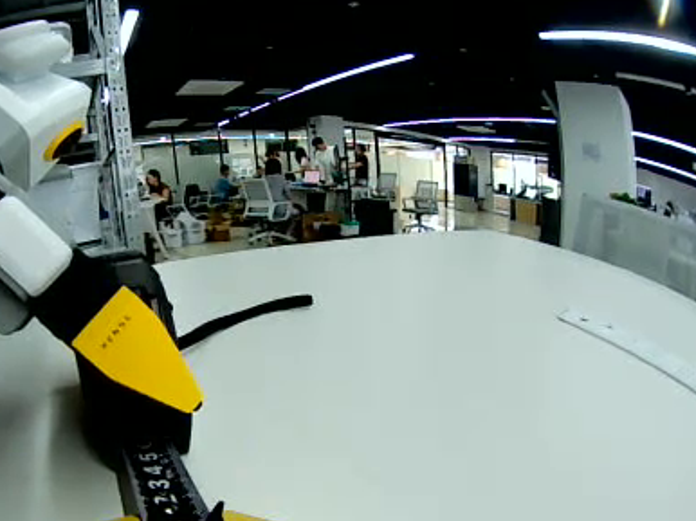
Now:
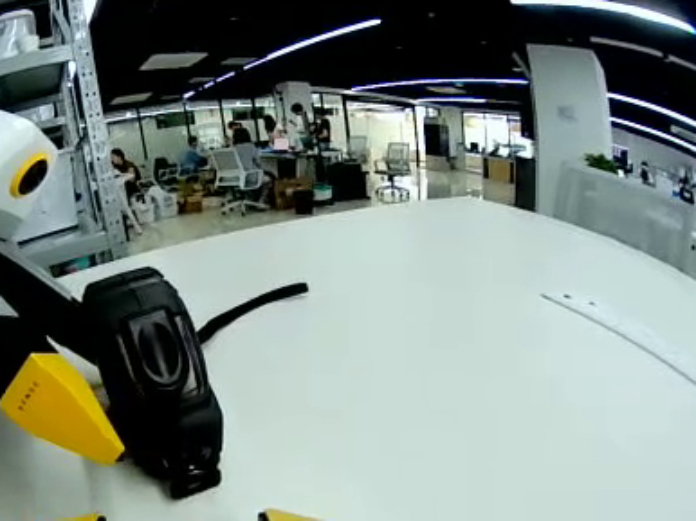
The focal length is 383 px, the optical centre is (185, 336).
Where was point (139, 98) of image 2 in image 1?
[174, 123]
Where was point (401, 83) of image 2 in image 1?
[432, 121]
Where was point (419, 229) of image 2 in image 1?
[435, 254]
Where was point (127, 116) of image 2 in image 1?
[161, 140]
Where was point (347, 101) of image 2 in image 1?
[378, 138]
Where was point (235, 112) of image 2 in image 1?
[268, 144]
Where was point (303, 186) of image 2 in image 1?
[331, 221]
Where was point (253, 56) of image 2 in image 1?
[288, 87]
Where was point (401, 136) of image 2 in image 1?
[430, 174]
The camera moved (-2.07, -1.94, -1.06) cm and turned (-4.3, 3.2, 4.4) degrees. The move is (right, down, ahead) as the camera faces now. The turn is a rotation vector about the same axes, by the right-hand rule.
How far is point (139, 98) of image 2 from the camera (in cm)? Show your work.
Same point in image 1: (174, 123)
Lens distortion: too large to triangulate
Depth ≈ 515.3 cm
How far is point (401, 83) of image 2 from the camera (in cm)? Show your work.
Same point in image 1: (432, 121)
Lens distortion: too large to triangulate
Depth ≈ 443.1 cm
